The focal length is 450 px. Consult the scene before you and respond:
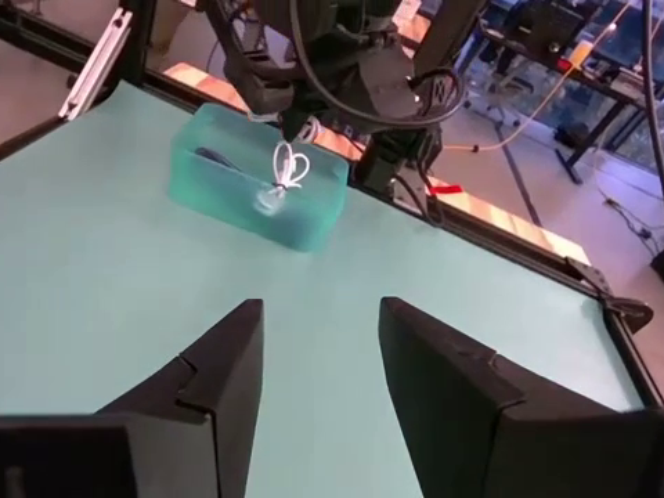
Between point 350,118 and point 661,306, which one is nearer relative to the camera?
point 350,118

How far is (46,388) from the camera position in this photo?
10.69 inches

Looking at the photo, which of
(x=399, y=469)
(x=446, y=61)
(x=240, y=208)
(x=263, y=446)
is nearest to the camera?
(x=263, y=446)

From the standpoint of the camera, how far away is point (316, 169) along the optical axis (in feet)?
1.675

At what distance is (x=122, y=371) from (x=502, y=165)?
3.580 meters

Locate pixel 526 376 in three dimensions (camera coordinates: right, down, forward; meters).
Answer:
(0.030, 0.020, 0.072)

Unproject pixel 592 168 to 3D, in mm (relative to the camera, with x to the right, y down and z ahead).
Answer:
(2364, -740, 4316)

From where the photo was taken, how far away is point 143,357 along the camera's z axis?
316 mm

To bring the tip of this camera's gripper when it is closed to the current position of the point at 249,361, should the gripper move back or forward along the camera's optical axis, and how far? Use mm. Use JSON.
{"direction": "back", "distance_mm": 30}

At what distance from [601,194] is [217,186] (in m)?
4.282

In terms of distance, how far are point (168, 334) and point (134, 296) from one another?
0.145 feet

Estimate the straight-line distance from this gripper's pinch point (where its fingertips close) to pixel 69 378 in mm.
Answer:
254

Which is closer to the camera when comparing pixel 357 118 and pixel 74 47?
pixel 357 118

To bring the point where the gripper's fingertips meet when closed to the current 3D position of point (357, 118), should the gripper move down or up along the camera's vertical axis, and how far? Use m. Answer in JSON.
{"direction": "up", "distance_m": 0.118}

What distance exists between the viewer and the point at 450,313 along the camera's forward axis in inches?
19.85

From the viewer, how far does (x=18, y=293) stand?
309mm

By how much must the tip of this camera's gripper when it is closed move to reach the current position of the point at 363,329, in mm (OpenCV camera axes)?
(28, 59, 321)

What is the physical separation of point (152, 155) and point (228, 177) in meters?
0.126

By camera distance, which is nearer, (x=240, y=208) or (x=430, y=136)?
(x=240, y=208)

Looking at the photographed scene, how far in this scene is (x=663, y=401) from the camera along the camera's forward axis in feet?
1.733

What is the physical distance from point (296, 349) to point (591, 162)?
15.603ft

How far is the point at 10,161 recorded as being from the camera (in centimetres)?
39.9

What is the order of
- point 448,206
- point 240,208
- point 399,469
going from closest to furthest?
point 399,469 → point 240,208 → point 448,206

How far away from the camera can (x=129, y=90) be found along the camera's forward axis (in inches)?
22.75

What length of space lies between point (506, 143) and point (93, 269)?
3971mm

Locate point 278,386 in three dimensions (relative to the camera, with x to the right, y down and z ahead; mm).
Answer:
(-42, 106, 347)

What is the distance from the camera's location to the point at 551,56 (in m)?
3.345
